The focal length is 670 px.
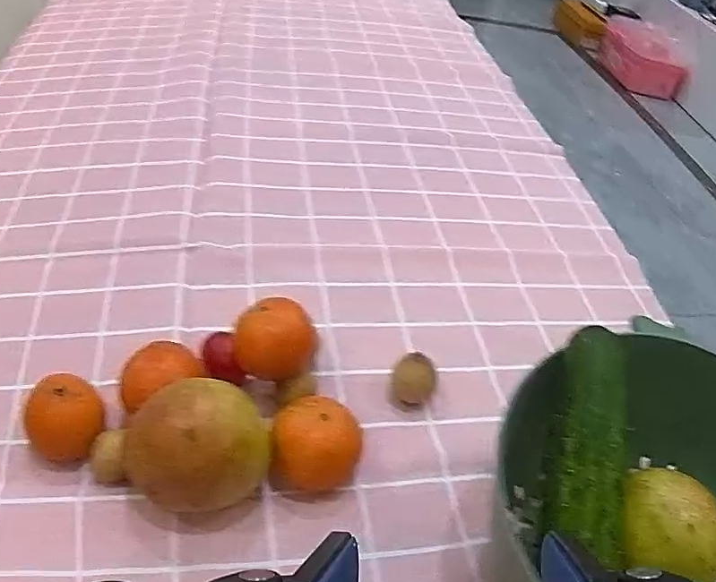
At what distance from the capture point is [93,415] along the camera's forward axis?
1.015 feet

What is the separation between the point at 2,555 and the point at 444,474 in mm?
231

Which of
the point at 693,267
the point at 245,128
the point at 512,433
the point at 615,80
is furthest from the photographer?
the point at 615,80

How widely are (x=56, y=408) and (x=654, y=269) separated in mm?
1187

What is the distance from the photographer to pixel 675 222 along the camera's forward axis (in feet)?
4.556

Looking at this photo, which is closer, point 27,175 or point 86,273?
point 86,273

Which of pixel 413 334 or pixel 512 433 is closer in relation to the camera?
pixel 512 433

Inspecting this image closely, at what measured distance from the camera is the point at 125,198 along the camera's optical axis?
48.7cm

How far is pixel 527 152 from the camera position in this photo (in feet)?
2.046

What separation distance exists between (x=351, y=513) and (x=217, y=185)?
294mm

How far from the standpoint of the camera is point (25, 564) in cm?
26.8

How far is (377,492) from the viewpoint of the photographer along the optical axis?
0.324m

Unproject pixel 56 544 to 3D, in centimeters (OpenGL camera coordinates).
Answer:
(-14.7, -11.4, -27.8)

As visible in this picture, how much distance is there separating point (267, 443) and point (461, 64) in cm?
61.2

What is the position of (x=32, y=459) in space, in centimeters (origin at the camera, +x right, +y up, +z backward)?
(-17.2, -8.1, -31.1)

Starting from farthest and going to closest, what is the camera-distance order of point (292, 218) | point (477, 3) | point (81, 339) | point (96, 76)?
point (477, 3)
point (96, 76)
point (292, 218)
point (81, 339)

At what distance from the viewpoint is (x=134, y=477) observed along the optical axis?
0.275 m

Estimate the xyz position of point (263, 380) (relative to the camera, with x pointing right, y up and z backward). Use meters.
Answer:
(-0.053, -0.049, -0.368)

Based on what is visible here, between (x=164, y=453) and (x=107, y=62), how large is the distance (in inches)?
22.25

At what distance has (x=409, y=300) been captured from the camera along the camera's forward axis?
0.437 m

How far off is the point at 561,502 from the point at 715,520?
0.258ft

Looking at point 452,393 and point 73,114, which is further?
point 73,114

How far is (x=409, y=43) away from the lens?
0.812m
